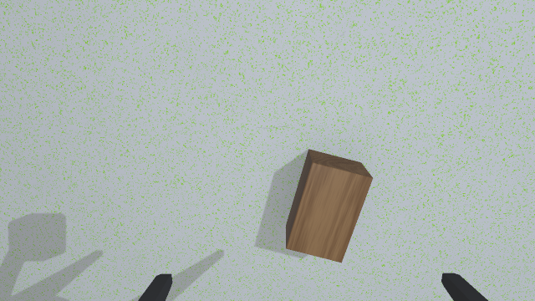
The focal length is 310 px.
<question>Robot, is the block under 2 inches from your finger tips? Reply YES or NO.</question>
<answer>NO</answer>
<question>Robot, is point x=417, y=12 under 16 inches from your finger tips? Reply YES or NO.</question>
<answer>YES</answer>
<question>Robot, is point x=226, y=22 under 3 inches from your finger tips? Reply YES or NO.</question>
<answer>NO</answer>
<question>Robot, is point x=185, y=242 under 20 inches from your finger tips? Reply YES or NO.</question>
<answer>YES</answer>
